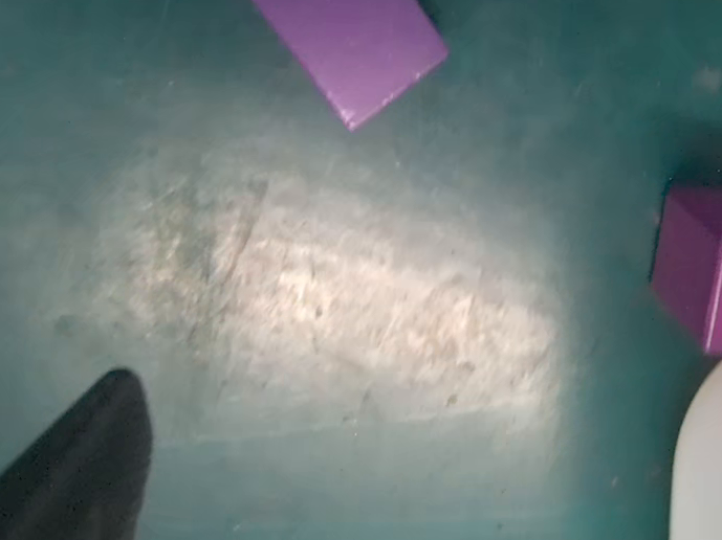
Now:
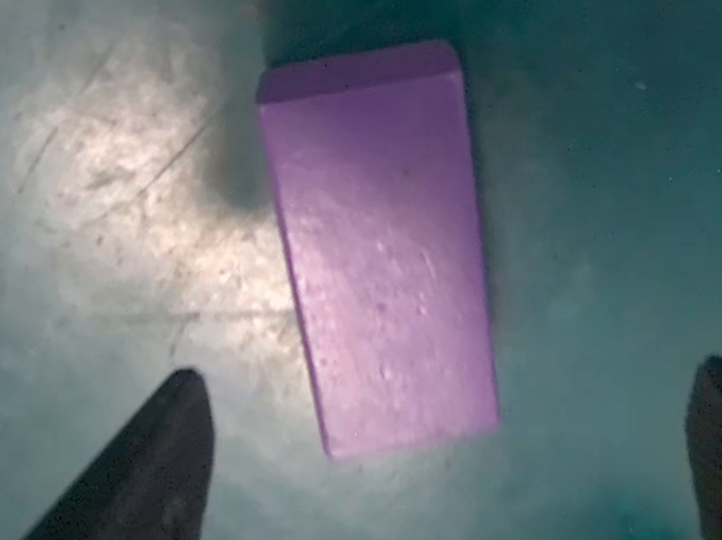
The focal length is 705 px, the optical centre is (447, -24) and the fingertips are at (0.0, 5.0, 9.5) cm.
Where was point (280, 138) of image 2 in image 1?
out of view
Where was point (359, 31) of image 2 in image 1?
out of view
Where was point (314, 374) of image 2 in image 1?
[317, 82]
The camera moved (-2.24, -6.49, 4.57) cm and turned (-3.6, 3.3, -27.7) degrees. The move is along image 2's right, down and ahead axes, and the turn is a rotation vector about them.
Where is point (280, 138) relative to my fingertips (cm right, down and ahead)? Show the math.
Match in image 1: out of view, so can't triangulate
Estimated depth: about 9.9 cm
Right of the camera: about -2.3 cm
Down from the camera: about 2.1 cm
From the fingertips = (right, down, depth) - fingertips = (-2.3, 2.1, 9.9) - (0.0, 5.0, 9.5) = (-2.3, -2.9, 0.4) cm
If I closed now, would that point be between the fingertips? no
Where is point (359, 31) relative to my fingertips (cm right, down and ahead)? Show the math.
Match in image 1: out of view, so can't triangulate
Estimated depth: about 11.1 cm
Right of the camera = (x - centre x) * depth / focal length = (359 - 447) * 11.1 / 705 = -1.4 cm
Down from the camera = (y - centre y) * depth / focal length = (31 - (-24)) * 11.1 / 705 = 0.9 cm
From the fingertips = (right, down, depth) - fingertips = (-1.4, 0.9, 11.1) - (0.0, 5.0, 9.5) = (-1.4, -4.1, 1.6) cm
If I closed now, would that point be between the fingertips? no
